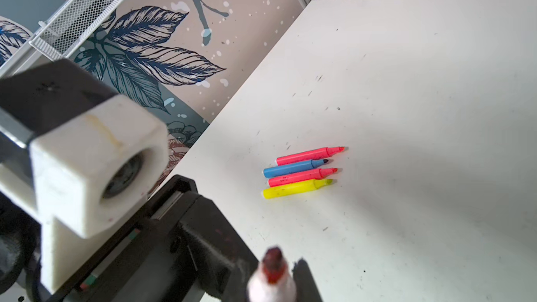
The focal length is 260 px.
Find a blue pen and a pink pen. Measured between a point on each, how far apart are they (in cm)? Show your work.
Blue pen: at (299, 167), depth ≈ 41.9 cm
Pink pen: at (325, 152), depth ≈ 40.6 cm
Offset across the image ≈ 4.5 cm
Depth offset = 41.9 - 40.6 = 1.3 cm
Distance = √(offset across the image² + depth offset²) = √(4.5² + 1.3²) = 4.7 cm
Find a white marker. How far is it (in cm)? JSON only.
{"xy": [270, 288], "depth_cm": 6.6}
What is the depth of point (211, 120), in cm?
76.2
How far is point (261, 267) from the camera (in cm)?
6.9
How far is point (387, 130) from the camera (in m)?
0.378
